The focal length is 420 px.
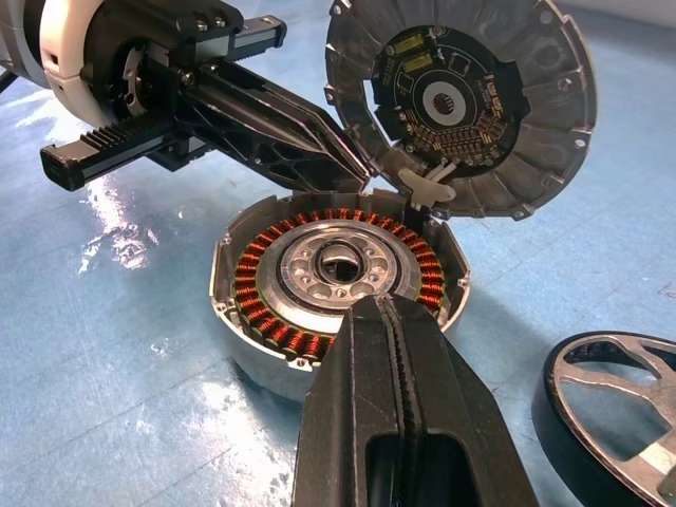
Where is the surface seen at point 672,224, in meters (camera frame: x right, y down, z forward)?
(0.187, -0.017, 0.224)

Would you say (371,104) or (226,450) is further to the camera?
(371,104)

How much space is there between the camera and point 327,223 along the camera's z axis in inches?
6.91

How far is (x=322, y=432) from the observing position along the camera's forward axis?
63mm

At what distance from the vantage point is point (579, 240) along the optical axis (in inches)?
8.42

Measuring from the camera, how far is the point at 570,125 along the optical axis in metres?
0.112

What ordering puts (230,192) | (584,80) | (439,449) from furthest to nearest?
(230,192)
(584,80)
(439,449)

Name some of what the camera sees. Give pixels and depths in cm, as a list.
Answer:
- lid [461,107]: 13.5 cm

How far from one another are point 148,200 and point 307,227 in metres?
0.116

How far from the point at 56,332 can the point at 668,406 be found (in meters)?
0.220

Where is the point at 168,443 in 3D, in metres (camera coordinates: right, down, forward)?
(-0.055, 0.063, 0.139)

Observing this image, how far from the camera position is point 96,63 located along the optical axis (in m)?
0.143

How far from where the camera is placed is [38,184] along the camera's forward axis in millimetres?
250

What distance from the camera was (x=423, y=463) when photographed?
6.2 centimetres

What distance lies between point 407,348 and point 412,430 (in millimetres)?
17

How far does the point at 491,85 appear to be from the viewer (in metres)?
0.123

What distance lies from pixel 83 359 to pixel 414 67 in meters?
0.163

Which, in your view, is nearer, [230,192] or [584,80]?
[584,80]
